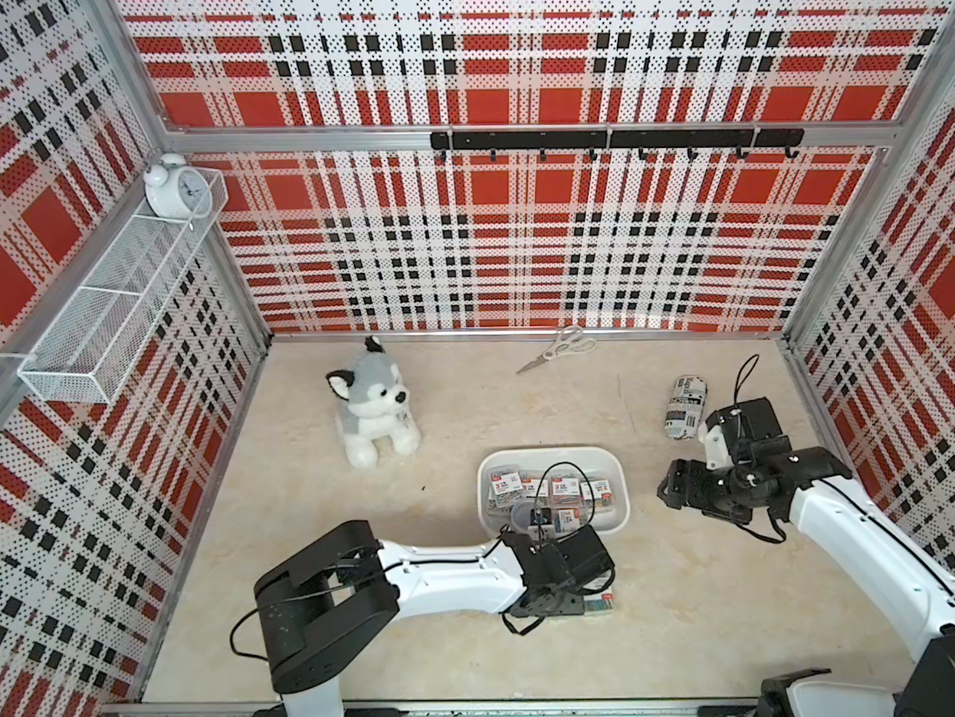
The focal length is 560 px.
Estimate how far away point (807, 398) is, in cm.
115.4
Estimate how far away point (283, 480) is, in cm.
101.9
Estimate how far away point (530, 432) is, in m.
1.08
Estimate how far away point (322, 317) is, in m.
1.25
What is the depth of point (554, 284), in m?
1.21
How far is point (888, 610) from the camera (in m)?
0.48
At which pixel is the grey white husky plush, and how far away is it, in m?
(372, 411), 0.917 m
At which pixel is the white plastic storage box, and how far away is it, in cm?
(582, 488), 96.9 cm
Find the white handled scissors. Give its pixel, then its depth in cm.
(570, 339), 122.6 cm
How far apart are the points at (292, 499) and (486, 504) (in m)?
0.34
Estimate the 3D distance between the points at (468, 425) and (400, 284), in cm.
34.7
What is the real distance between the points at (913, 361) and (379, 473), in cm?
92.9
